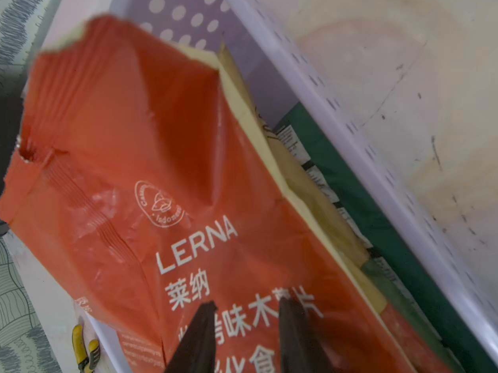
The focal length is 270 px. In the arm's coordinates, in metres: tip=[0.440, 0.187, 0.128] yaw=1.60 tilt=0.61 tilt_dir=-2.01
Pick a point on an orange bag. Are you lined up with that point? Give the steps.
Orange bag: pixel (146, 203)
Going straight down, the gripper lands at: (250, 312)
Error right in the image ≈ -0.049 m
Error up in the image ≈ 0.031 m
Image right, in the arm's axes = (cos(yaw), sin(yaw)) = (cos(1.60), sin(1.60)) = (-0.029, 1.000)
Image up, in the arm's axes = (-sin(yaw), cos(yaw)) = (-1.000, -0.029)
Move = error right × image right + error up × image up = -0.049 × (-0.029, 1.000) + 0.031 × (-1.000, -0.029) = (-0.030, -0.050) m
Goal = tip + move = (0.440, 0.187) + (-0.030, -0.050) = (0.410, 0.137) m
Distance to move = √((-0.030)² + (-0.050)²) = 0.058 m
Lined up (within 0.02 m)? 0.058 ≥ 0.02, so no
